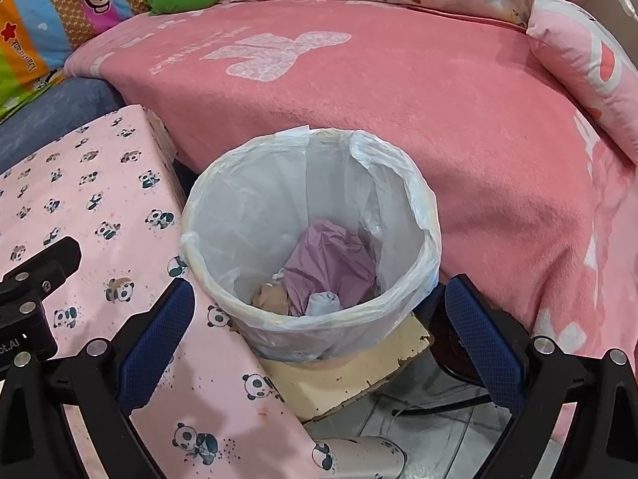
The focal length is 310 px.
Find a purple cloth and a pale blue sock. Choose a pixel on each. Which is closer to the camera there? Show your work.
Purple cloth: pixel (329, 260), depth ≈ 42.8 cm
Pale blue sock: pixel (323, 302), depth ≈ 37.6 cm
Compare the depths: 37.6 < 42.8
Closer: pale blue sock
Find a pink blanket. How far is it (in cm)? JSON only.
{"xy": [419, 99], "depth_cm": 38.8}
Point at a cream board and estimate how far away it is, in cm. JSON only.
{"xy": [359, 376], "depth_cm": 39.9}
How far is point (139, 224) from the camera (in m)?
0.298
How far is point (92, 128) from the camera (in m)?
0.471
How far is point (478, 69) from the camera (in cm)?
45.5
